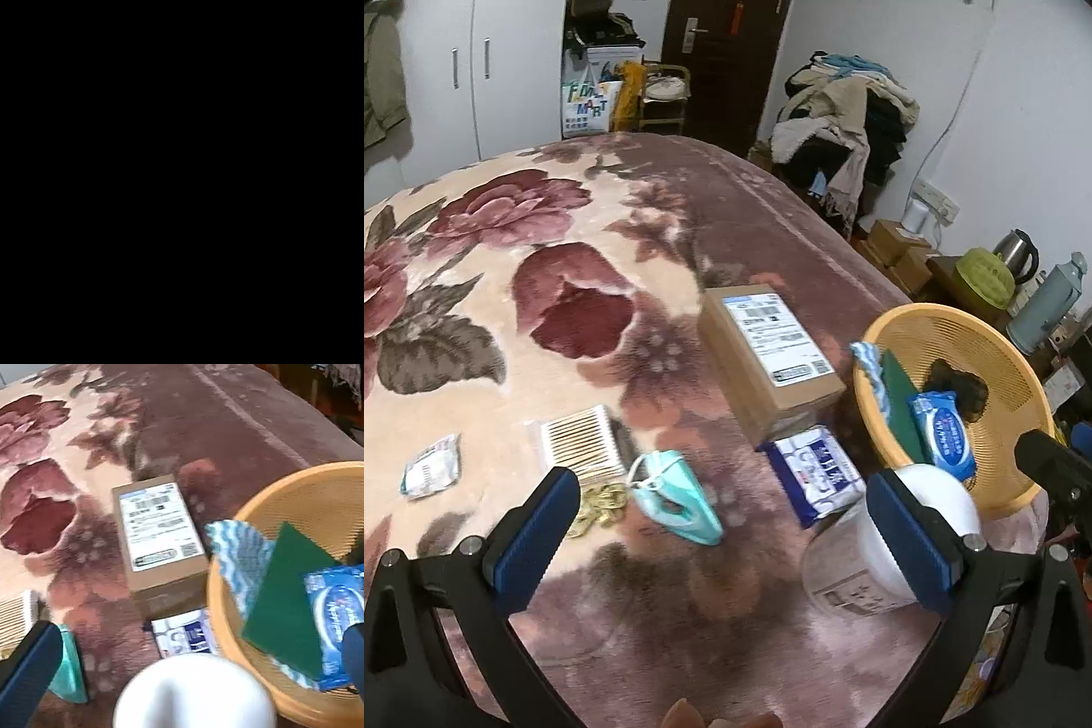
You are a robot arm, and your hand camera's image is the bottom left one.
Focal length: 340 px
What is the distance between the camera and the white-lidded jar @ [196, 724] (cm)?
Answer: Roughly 17.6 cm.
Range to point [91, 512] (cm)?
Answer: Depth: 51.0 cm.
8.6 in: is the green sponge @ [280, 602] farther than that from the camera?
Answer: yes
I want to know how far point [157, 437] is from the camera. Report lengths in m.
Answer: It's about 0.589 m away.
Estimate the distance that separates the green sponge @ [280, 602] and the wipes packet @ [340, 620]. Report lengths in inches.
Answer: Roughly 2.4 in in a straight line.
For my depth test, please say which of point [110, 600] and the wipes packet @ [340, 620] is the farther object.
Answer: Point [110, 600] is deeper.
